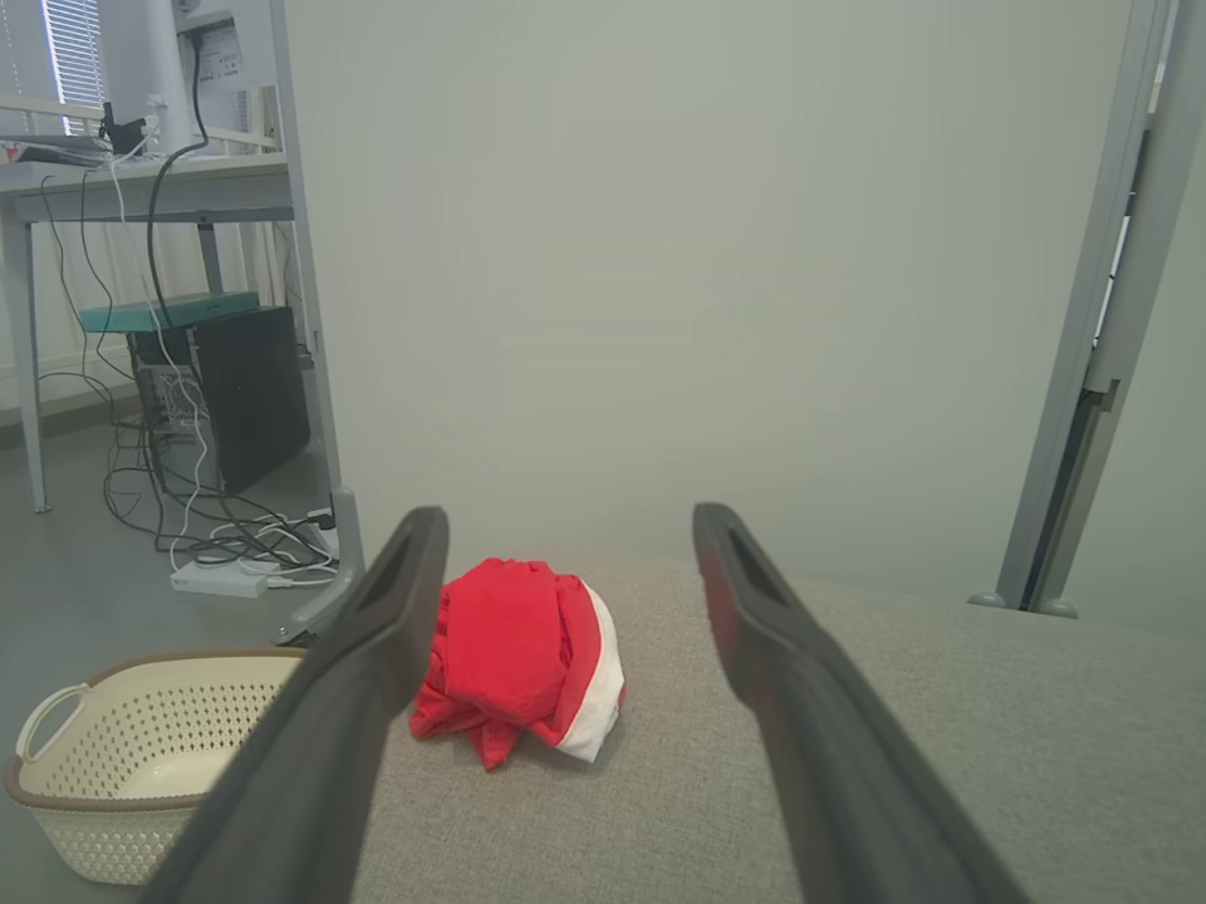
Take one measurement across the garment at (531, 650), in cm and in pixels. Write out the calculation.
Physical size ≈ 10.7 cm
Edge pixels: (504, 762), (551, 569)
Size in pixels = √((551 - 504)² + (762 - 569)²) = 199 px
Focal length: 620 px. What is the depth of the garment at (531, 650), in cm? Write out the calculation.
Distance from the camera = focal length · physical size / size in pixels = 620 · 10.7 / 199 = 33.3 cm
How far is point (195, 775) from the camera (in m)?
0.723
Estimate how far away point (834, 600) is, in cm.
48.6
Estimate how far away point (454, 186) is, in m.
0.794
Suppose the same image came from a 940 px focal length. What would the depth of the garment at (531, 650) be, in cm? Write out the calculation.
Distance from the camera = focal length · physical size / size in pixels = 940 · 10.7 / 199 = 50.5 cm
